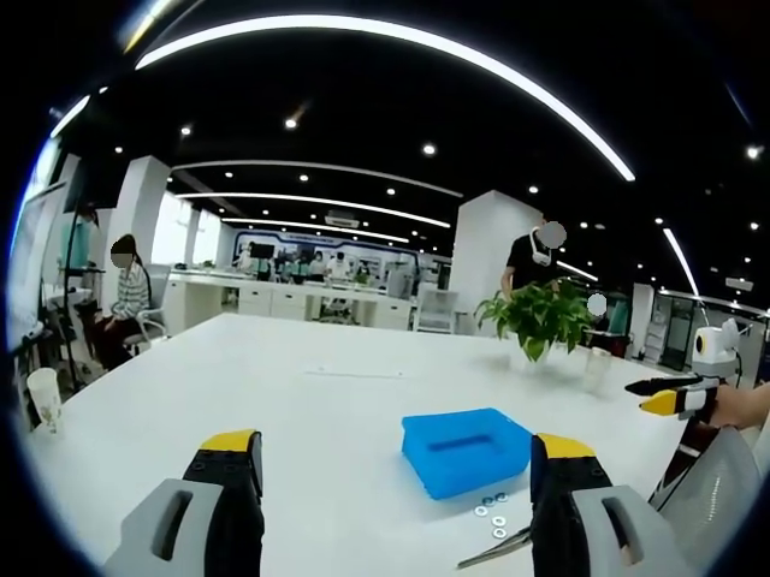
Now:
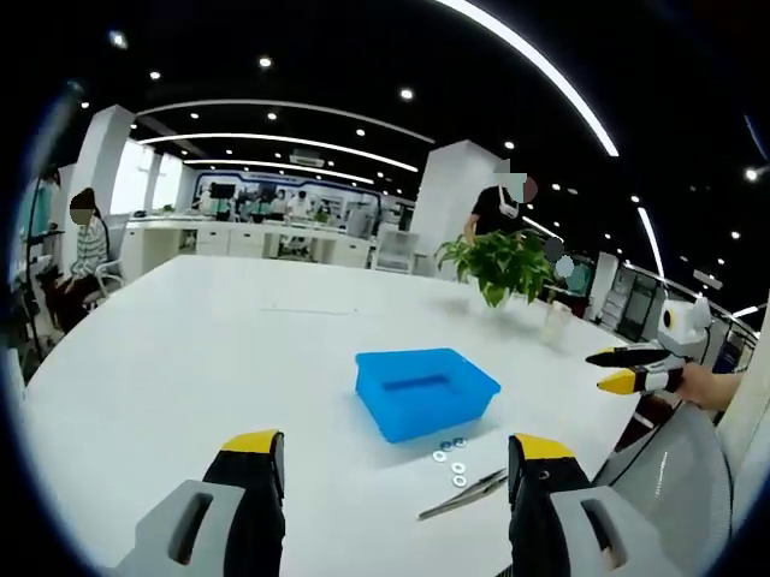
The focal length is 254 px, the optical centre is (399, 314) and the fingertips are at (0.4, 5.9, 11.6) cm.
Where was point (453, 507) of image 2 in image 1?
[492, 556]
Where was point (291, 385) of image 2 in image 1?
[338, 446]
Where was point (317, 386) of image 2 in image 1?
[363, 447]
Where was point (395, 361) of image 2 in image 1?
[440, 423]
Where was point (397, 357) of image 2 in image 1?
[442, 419]
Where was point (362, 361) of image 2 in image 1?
[408, 424]
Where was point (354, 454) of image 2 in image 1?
[399, 512]
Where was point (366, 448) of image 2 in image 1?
[411, 506]
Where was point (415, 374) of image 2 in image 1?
[459, 434]
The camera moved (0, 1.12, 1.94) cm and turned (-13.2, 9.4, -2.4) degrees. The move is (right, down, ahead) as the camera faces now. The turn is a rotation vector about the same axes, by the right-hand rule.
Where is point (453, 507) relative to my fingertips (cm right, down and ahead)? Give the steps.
In image 1: (492, 556)
Lens distortion: too large to triangulate
Depth by eye ≈ 18.2 cm
Right of the camera ≈ 5.0 cm
Down from the camera ≈ 18.0 cm
Offset = (right, down, depth) - fingertips = (5.0, 18.0, 18.2) - (0.4, 5.9, 11.6) = (4.6, 12.1, 6.6) cm
Is that point where the fingertips would close? no
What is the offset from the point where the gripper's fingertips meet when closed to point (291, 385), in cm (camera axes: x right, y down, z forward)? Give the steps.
In image 1: (338, 446)
Lens distortion: too large to triangulate
Depth by eye ≈ 30.3 cm
Right of the camera ≈ -14.2 cm
Down from the camera ≈ 9.4 cm
Offset = (right, down, depth) - fingertips = (-14.2, 9.4, 30.3) - (0.4, 5.9, 11.6) = (-14.6, 3.5, 18.7) cm
Is that point where the fingertips would close? no
